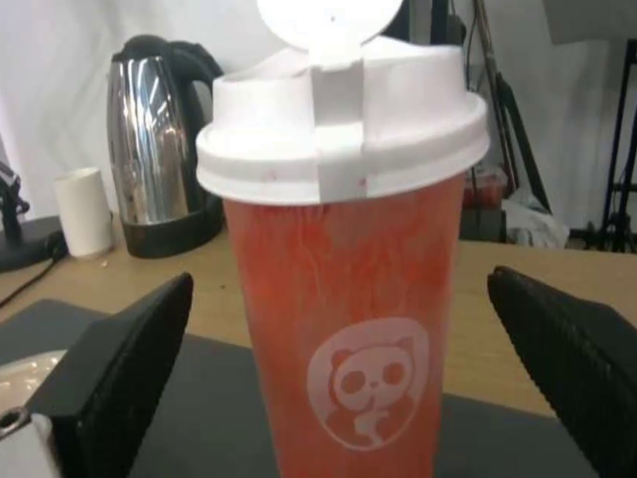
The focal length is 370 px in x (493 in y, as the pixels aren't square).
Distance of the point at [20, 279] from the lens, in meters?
About 0.541 m.
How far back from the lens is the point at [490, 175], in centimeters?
Roughly 95.5 cm from the viewpoint.
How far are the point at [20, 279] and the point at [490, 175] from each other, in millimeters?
approx 1004 mm
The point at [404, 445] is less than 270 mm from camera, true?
yes
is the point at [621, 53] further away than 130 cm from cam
yes
